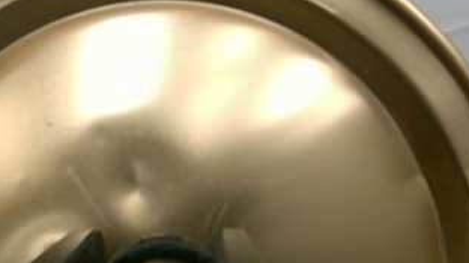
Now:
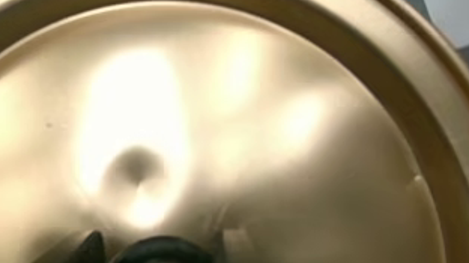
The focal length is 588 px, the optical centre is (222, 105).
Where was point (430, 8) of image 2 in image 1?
out of view
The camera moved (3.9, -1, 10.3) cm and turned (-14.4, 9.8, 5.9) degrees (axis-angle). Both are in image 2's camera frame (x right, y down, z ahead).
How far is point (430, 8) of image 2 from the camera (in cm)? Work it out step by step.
Same point in image 1: out of view, so can't triangulate
Depth ≈ 54.2 cm
